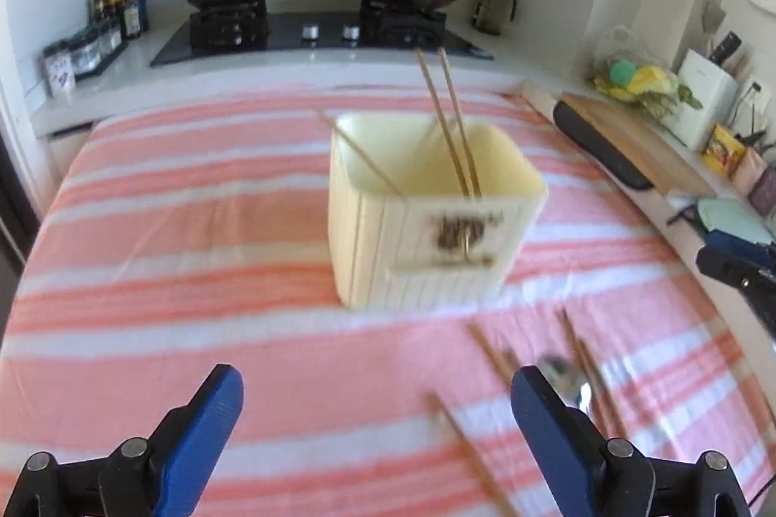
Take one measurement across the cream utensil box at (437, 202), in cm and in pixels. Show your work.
Actual size: about 16.5 cm
Opposite edges: (436, 307), (439, 128)
Size in the image = sqrt((439 - 436)^2 + (307 - 128)^2) = 179 px
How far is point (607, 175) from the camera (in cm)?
56.6
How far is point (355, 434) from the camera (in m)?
0.251
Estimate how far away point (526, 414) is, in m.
0.096
